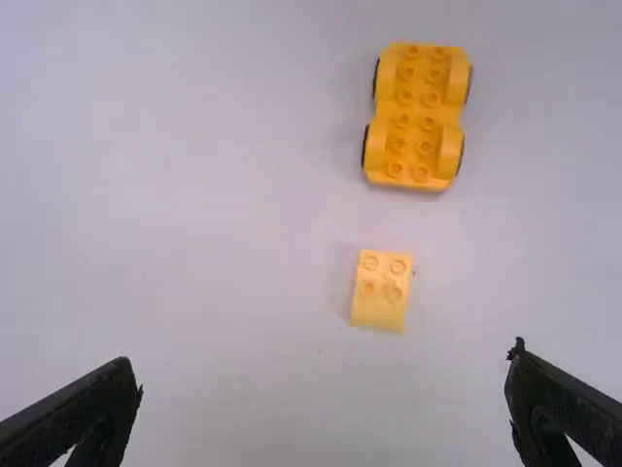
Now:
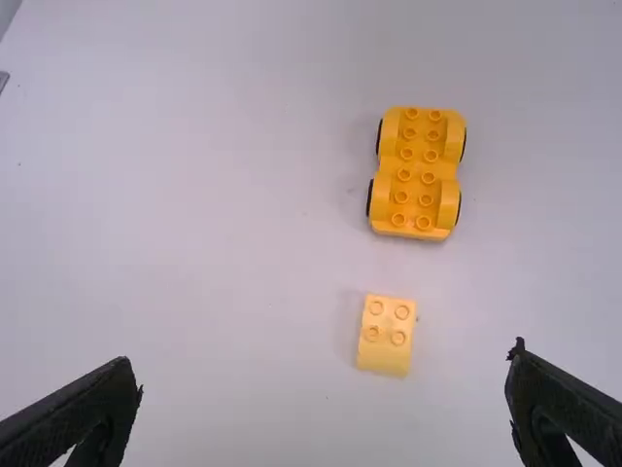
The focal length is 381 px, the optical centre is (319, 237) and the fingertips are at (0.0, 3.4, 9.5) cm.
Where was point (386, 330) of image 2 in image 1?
[381, 286]
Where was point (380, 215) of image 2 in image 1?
[376, 165]
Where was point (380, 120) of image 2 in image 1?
[377, 59]
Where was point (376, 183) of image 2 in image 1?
[372, 130]
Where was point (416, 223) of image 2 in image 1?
[414, 173]
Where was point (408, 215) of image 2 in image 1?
[406, 164]
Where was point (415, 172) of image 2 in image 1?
[414, 117]
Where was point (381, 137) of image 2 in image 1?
[378, 79]
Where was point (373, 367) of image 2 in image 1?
[368, 323]
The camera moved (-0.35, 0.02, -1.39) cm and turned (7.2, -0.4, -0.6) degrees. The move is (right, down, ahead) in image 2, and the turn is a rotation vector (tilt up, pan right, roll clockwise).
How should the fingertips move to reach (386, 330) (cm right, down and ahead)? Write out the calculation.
In image 1: (381, 286)
Lens distortion: small
Without the rotation = (381, 286) rotated by (-7.2, 0.4, 0.6) degrees = (385, 337)
Disparity in y = 337 - 330 = 7 px, too small to triangulate
Depth ≈ 23.3 cm
Right of the camera = (x - centre x) · depth / focal length = (386 - 319) · 23.3 / 381 = 4.1 cm
Down from the camera = (y - centre y) · depth / focal length = (330 - 237) · 23.3 / 381 = 5.7 cm
Offset = (right, down, depth) - fingertips = (4.1, 5.7, 23.3) - (0.0, 3.4, 9.5) = (4.1, 2.3, 13.8) cm
Would closing now pinch that exact spot? no
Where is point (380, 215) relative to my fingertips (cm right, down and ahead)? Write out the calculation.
In image 1: (376, 165)
Lens distortion: small
Without the rotation = (376, 165) rotated by (-7.2, 0.4, 0.6) degrees = (378, 214)
Disparity in x = 378 - 380 = -2 px, too small to triangulate
Depth ≈ 25.0 cm
Right of the camera = (x - centre x) · depth / focal length = (380 - 319) · 25.0 / 381 = 4.0 cm
Down from the camera = (y - centre y) · depth / focal length = (215 - 237) · 25.0 / 381 = -1.4 cm
Offset = (right, down, depth) - fingertips = (4.0, -1.4, 25.0) - (0.0, 3.4, 9.5) = (4.0, -4.8, 15.5) cm
Would closing now pinch that exact spot? no
